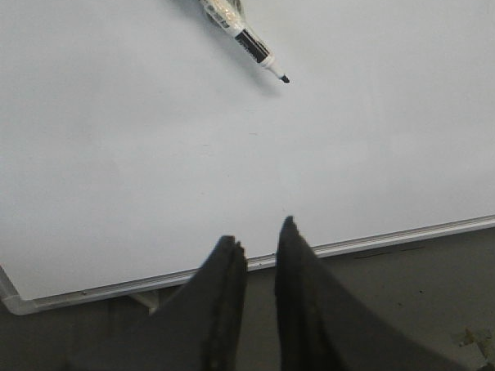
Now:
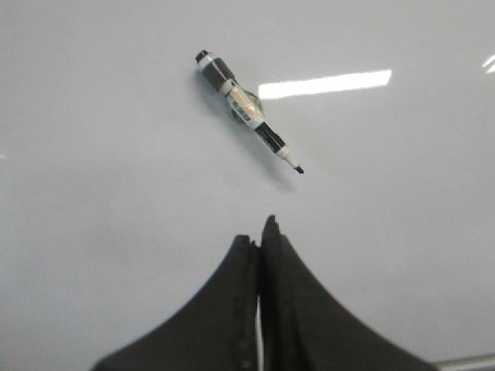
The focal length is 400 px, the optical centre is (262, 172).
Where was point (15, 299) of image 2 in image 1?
[14, 212]
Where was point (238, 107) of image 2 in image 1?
[214, 12]
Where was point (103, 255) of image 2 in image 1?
[91, 168]
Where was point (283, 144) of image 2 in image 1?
[267, 53]
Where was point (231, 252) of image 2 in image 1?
on the gripper
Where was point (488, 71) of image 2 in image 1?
out of view
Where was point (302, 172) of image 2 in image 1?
[288, 81]
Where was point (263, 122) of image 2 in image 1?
[244, 30]
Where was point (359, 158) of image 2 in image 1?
[349, 58]
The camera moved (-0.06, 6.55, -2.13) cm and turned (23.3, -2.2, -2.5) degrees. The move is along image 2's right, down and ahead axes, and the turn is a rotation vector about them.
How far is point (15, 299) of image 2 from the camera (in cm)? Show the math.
Same point in image 1: (14, 212)
Lens distortion: small
Without the rotation = (14, 212) rotated by (-23.3, 2.2, 2.5) degrees = (-1, 378)
Disparity in y = 378 - 299 = 79 px
Pixels from centre = 378 - 172 = 206 px
Depth = (focal length * move down - pixels from centre * move ahead) / disparity = (400 * 6.55 - 206 * (-2.13)) / 79 = (2620 - (-438.78)) / 79 = 3058.78 / 79 = 38.7 cm
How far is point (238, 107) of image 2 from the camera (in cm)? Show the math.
Same point in image 1: (214, 12)
Lens distortion: small
Without the rotation = (214, 12) rotated by (-23.3, 2.2, 2.5) degrees = (236, 181)
Disparity in y = 181 - 107 = 74 px
Pixels from centre = 181 - 172 = 9 px
Depth = (focal length * move down - pixels from centre * move ahead) / disparity = (400 * 6.55 - 9 * (-2.13)) / 74 = (2620 - (-19.17)) / 74 = 2639.17 / 74 = 35.7 cm
